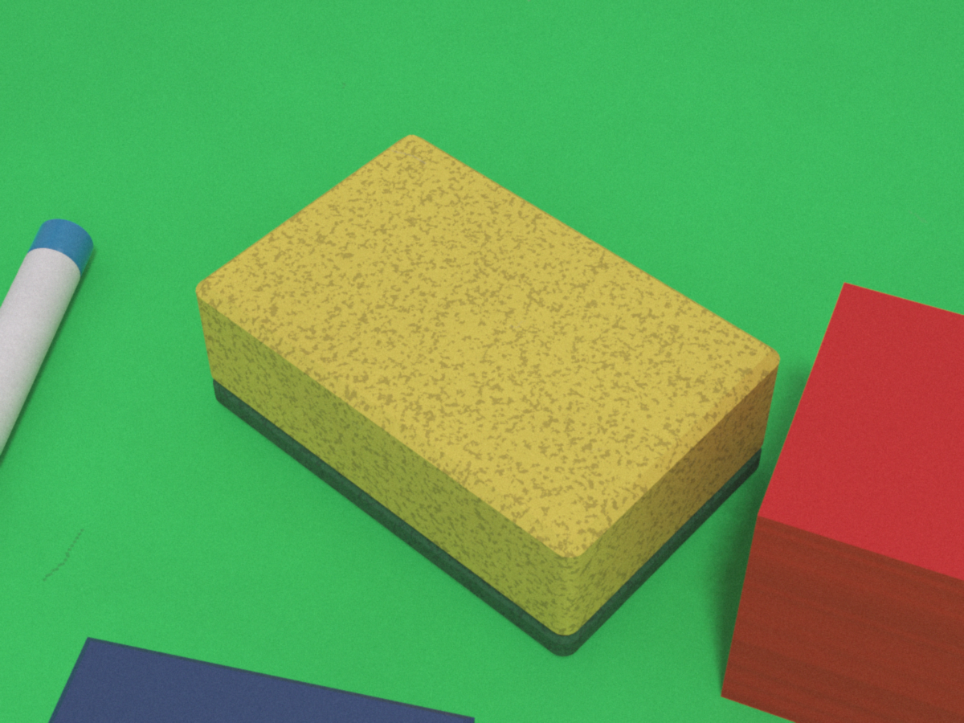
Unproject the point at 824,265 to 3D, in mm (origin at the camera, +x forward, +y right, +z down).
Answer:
(363, 75, -21)

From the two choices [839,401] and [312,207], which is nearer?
[839,401]

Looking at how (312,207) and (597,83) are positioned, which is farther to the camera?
(597,83)

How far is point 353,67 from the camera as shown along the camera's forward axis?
409 mm

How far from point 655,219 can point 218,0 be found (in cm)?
13.4

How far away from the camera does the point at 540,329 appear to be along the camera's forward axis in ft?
0.998

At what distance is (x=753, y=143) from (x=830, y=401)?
0.136m

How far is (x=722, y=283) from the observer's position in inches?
14.13

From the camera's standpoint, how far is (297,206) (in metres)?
0.375

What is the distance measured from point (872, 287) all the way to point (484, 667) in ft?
0.413

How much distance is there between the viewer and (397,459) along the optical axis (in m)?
0.294

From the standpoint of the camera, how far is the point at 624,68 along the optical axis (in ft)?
1.339

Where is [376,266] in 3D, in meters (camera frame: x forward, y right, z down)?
(0.315, -0.020, -0.018)

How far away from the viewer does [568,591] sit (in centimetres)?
28.1

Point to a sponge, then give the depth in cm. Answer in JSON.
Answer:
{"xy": [489, 386], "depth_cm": 29.5}

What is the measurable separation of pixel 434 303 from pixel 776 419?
0.248 ft

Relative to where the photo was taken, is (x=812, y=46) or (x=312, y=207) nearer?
(x=312, y=207)

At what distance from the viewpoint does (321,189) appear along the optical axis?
379 mm
